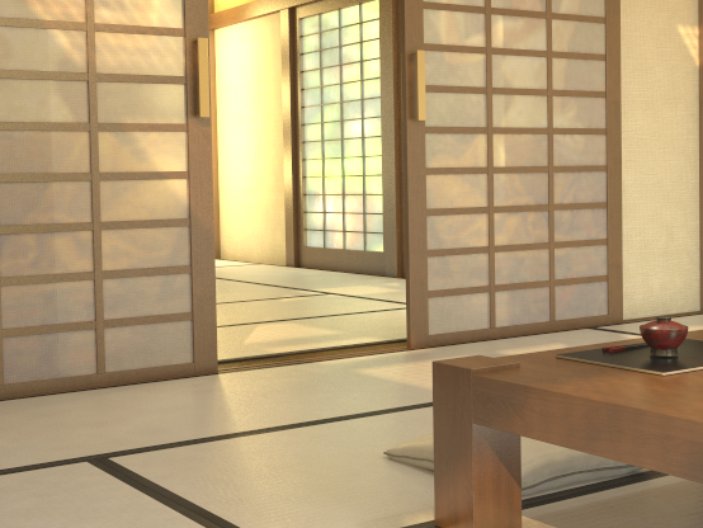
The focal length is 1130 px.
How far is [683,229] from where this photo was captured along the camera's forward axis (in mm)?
6019

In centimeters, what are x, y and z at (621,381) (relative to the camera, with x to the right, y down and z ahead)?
(51, 22, 216)

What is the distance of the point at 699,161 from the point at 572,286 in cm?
120

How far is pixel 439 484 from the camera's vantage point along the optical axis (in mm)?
2379

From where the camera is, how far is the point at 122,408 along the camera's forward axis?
3.71 metres

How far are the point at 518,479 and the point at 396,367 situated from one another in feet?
6.78

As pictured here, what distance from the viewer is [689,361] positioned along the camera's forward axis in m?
2.33

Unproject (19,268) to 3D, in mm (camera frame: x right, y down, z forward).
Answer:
(-1168, 15, 3952)

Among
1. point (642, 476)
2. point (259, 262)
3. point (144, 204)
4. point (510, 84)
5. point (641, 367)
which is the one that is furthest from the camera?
point (259, 262)

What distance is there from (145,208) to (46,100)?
1.76 ft

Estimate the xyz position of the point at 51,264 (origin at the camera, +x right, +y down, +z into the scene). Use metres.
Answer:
(-1.07, 0.00, 4.01)

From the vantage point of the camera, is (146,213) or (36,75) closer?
(36,75)

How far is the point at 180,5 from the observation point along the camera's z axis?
4238 mm

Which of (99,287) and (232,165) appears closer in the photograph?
(99,287)

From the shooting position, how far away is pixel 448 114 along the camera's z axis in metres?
4.98

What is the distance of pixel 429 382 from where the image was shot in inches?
160

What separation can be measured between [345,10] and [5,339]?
5657mm

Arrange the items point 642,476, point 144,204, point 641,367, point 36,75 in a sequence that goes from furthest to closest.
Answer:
point 144,204, point 36,75, point 642,476, point 641,367

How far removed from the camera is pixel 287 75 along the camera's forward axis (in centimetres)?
965

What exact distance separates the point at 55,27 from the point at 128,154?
524 mm

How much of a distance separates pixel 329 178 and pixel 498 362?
23.1 feet

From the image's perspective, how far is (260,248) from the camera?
10.3m

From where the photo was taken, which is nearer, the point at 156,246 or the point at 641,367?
the point at 641,367
